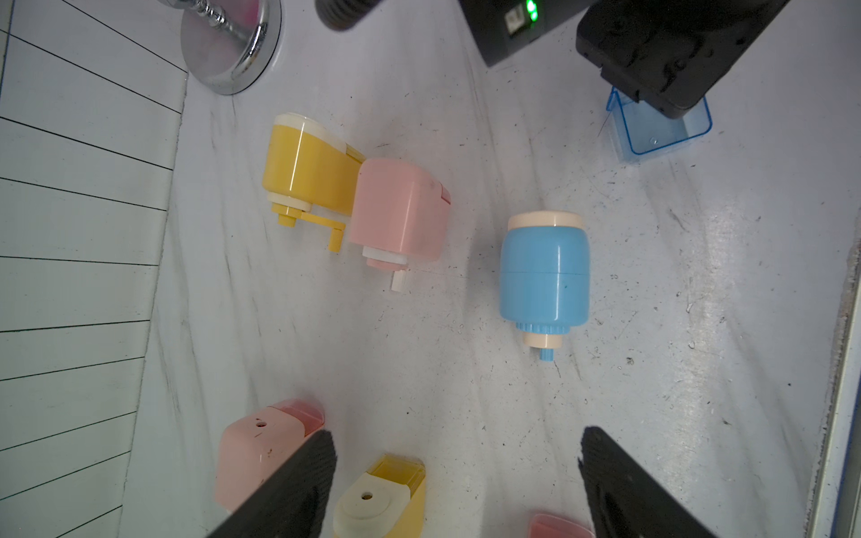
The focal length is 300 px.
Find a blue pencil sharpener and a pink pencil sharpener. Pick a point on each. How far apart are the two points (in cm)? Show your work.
Blue pencil sharpener: at (545, 245), depth ≈ 17.6 cm
Pink pencil sharpener: at (261, 440), depth ≈ 25.6 cm
Gap in the image plane ≈ 26.1 cm
Depth gap = 25.6 - 17.6 = 8.0 cm
Total distance = sqrt(gap in the image plane^2 + depth gap^2) = sqrt(26.1^2 + 8.0^2) = 27.3 cm
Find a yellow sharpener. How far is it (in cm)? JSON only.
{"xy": [312, 163], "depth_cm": 25.1}
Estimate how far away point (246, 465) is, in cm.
24.8
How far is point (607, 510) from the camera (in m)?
0.078
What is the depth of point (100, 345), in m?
0.395
